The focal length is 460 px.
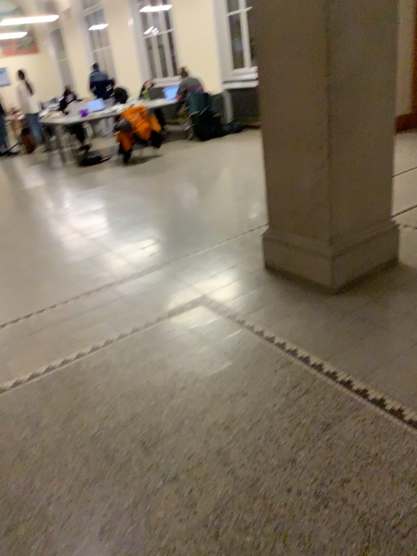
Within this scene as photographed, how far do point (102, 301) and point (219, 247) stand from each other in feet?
3.38

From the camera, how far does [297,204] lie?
277 cm

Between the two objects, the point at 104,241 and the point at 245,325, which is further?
the point at 104,241

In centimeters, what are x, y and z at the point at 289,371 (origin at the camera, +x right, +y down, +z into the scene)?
(37, 45, 210)

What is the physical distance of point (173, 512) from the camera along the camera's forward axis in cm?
151

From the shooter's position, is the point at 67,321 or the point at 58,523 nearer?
the point at 58,523

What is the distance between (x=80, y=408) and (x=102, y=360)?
0.36 metres

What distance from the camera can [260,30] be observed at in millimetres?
2475

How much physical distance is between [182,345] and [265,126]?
1401mm

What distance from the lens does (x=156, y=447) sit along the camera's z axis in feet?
5.85

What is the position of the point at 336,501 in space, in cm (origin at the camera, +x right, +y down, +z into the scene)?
(41, 74, 147)

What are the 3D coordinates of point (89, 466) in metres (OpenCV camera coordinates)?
(-0.45, 0.74, 1.74)

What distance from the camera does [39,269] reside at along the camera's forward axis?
368cm

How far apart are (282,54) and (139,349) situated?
1748 millimetres

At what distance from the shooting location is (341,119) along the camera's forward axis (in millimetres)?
2375

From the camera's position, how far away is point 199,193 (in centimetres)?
496

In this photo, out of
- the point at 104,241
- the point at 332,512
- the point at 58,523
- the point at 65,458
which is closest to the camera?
the point at 332,512

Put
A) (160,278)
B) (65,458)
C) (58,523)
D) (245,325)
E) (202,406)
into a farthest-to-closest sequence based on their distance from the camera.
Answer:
(160,278) > (245,325) > (202,406) > (65,458) > (58,523)

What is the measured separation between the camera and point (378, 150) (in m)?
2.62

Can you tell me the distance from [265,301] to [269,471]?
1215mm

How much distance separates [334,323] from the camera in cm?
240

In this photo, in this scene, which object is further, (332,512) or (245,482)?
(245,482)

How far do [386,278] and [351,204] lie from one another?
515mm
